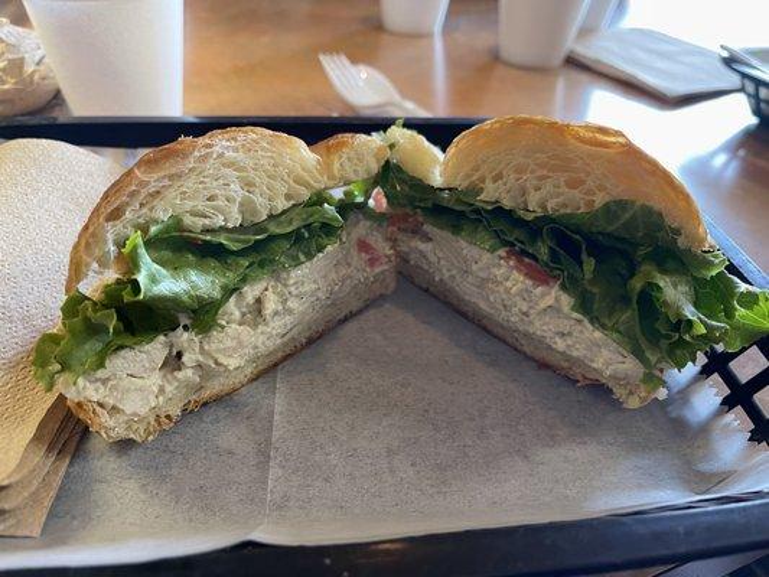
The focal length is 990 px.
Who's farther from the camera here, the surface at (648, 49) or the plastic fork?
The surface at (648, 49).
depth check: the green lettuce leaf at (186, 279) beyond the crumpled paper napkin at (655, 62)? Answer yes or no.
No.
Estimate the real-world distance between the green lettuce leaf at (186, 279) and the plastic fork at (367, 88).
Roughly 258 mm.
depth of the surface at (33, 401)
Roughly 357 mm.
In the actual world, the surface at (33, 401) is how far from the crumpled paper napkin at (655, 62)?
Roughly 501 mm.
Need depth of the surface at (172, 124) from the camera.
Roughly 495 mm.
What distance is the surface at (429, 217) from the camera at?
Roughly 433 mm.
